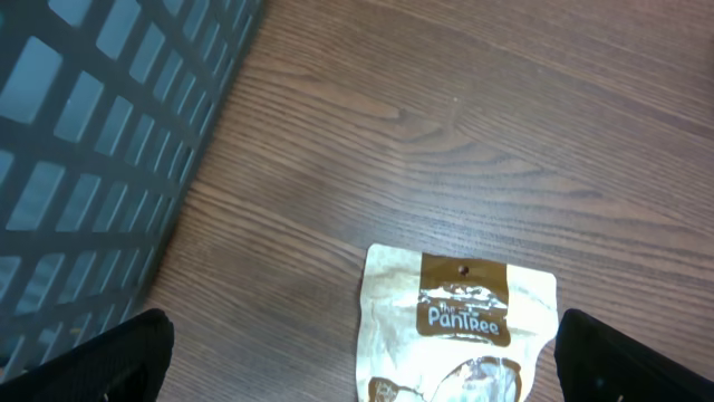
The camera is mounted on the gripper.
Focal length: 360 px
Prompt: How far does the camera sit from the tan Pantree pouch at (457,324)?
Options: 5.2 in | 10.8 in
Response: 10.8 in

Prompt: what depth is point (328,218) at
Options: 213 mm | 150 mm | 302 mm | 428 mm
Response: 302 mm

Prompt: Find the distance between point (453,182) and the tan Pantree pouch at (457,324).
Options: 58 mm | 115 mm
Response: 115 mm

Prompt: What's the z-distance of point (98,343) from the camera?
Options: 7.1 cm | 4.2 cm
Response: 7.1 cm

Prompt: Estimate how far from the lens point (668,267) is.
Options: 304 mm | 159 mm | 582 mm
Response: 304 mm

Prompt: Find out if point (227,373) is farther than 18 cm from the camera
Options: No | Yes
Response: Yes

